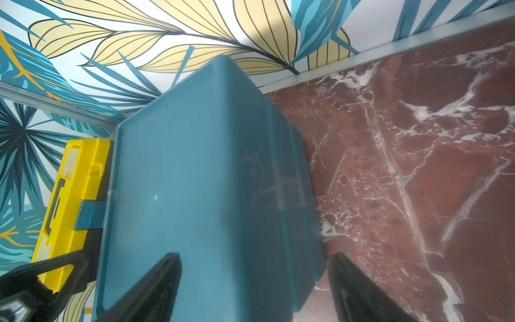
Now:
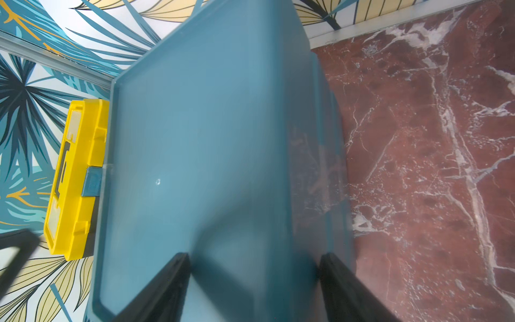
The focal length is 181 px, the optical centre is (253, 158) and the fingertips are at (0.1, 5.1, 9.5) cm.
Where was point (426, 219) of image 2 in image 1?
[374, 219]
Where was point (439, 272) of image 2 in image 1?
[388, 263]
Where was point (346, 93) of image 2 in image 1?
[307, 123]
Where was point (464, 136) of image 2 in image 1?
[391, 152]
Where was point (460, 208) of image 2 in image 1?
[396, 208]
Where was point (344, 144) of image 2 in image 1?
[308, 164]
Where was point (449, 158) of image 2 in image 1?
[383, 169]
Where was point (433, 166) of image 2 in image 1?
[373, 176]
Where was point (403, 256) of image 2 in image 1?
[361, 254]
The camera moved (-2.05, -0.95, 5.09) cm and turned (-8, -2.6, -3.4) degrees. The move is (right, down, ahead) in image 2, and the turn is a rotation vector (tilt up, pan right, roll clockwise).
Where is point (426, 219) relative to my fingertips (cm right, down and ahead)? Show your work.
Same point in image 1: (374, 219)
Lens distortion: small
Without the rotation = (374, 219) rotated by (8, 2.6, 3.4) degrees = (378, 201)
Disparity in x = 378 - 426 = -48 px
Pixels from centre = 378 - 253 = 125 px
Depth = (focal length * move right - pixels from centre * move ahead) / disparity = (181 * (-2.05) - 125 * 5.09) / (-48) = (-371.05 - 636.25) / (-48) = -1007.3 / (-48) = 21.0 cm
Right of the camera ≈ 20.2 cm
Down from the camera ≈ 6.6 cm
From the fingertips = (right, down, depth) - fingertips = (20.2, 6.6, 21.0) - (0.1, 5.1, 9.5) = (20.1, 1.5, 11.5) cm
Between the fingers? no
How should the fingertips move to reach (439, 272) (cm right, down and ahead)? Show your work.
Same point in image 1: (388, 263)
Lens distortion: small
Without the rotation = (388, 263) rotated by (8, 2.6, 3.4) degrees = (385, 242)
Disparity in x = 385 - 439 = -54 px
Pixels from centre = 385 - 253 = 132 px
Depth = (focal length * move right - pixels from centre * move ahead) / disparity = (181 * (-2.05) - 132 * 5.09) / (-54) = (-371.05 - 671.88) / (-54) = -1042.93 / (-54) = 19.3 cm
Right of the camera ≈ 19.9 cm
Down from the camera ≈ 11.4 cm
From the fingertips = (right, down, depth) - fingertips = (19.9, 11.4, 19.3) - (0.1, 5.1, 9.5) = (19.8, 6.3, 9.8) cm
Between the fingers? no
